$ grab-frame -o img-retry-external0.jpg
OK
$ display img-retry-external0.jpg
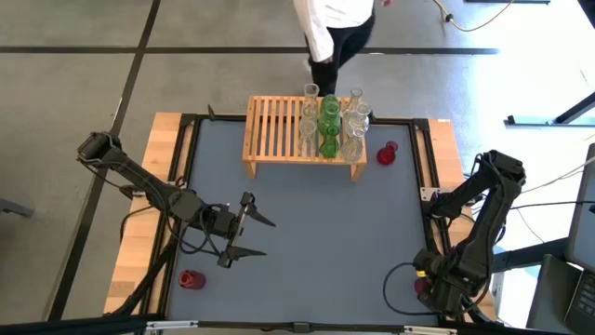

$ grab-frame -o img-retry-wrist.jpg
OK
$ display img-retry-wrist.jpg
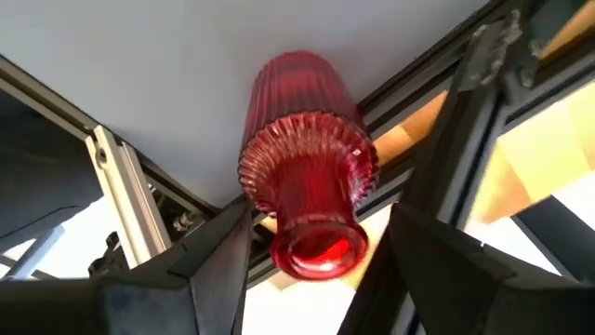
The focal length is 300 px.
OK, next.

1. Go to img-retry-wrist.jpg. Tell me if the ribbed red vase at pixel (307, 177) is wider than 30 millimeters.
Yes.
